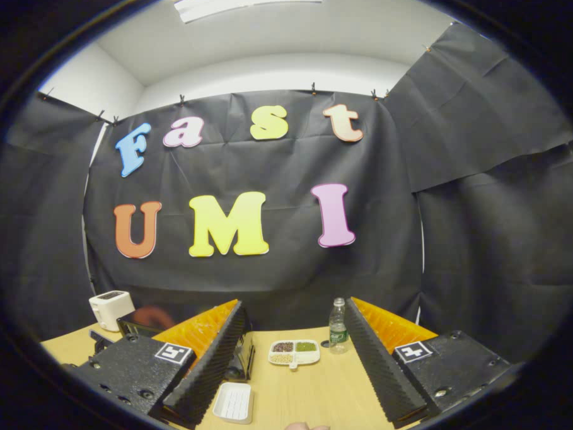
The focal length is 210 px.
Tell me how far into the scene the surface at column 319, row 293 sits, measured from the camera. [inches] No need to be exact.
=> It's roughly 32 in from the lens.
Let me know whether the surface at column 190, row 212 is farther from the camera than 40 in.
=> Nope
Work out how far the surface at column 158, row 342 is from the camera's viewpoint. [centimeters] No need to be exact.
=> It's 7 cm away.
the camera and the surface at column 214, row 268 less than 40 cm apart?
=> Nope
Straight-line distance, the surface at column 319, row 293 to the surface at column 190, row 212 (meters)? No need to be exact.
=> About 0.70 m.
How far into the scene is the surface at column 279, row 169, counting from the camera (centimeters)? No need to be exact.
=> Approximately 93 cm.
